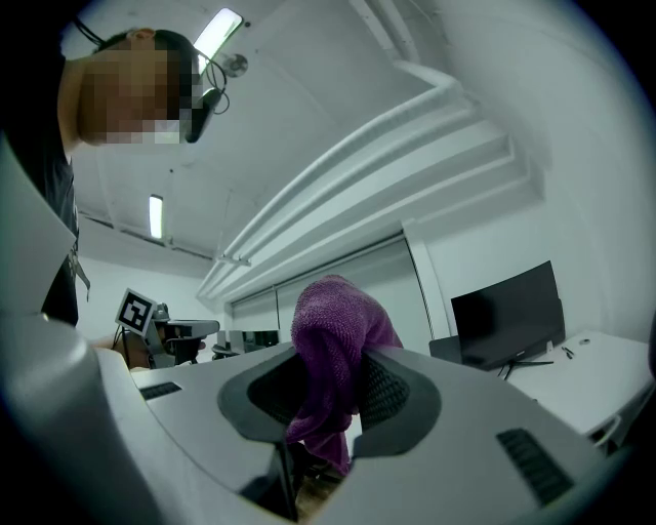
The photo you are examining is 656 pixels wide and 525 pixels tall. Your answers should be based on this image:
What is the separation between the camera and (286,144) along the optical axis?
167.1 centimetres

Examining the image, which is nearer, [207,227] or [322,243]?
[322,243]

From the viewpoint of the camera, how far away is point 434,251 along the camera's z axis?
2.882 ft

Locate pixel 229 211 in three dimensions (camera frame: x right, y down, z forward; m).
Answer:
(-1.883, -0.914, 2.477)

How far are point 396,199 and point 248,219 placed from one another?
92.85 inches

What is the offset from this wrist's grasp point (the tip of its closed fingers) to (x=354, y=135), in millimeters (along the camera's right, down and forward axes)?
(121, -690, 550)

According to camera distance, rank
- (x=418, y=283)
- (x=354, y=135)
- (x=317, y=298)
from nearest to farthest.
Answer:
(x=317, y=298), (x=354, y=135), (x=418, y=283)

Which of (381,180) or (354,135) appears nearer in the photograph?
(354,135)

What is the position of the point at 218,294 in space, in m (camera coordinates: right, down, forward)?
(-2.408, 0.712, 2.851)

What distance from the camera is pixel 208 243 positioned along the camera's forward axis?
3144 mm

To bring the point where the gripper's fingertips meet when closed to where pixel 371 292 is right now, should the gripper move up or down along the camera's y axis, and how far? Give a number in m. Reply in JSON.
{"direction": "down", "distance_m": 0.211}

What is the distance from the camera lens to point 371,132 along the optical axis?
0.627m

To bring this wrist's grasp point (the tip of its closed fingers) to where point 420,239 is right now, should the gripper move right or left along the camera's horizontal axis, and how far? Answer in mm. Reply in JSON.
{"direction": "right", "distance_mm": 585}

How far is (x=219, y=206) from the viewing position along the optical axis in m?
2.328

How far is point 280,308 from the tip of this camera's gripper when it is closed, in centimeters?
203.6

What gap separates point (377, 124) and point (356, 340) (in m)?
0.899

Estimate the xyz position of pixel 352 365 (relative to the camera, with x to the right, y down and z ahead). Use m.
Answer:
(0.011, 0.058, 0.077)

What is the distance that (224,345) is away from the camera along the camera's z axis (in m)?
2.137

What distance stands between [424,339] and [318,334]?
1.222m

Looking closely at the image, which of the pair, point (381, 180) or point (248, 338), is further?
point (248, 338)

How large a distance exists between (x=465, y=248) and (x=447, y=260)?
138mm

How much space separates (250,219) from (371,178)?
2.094m

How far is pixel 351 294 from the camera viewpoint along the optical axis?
0.098 meters

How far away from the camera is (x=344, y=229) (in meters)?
1.315

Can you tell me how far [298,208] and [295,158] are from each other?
1.285m

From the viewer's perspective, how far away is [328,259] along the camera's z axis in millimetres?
1524

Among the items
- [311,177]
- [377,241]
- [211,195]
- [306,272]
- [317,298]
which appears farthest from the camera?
[211,195]
